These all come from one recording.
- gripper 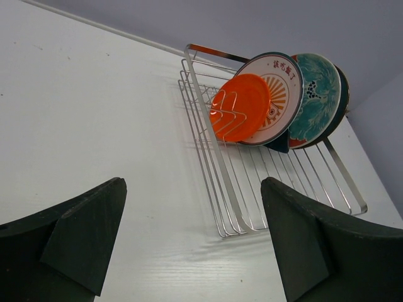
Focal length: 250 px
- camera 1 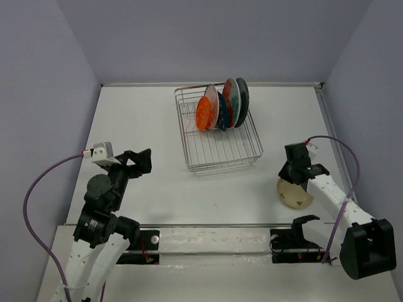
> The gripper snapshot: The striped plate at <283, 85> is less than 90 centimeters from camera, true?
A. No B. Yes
B
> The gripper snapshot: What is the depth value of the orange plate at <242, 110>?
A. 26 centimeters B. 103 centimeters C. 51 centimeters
C
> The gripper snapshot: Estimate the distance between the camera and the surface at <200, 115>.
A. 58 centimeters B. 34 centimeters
A
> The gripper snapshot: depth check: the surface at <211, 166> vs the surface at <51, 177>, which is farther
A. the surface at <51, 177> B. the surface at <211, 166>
B
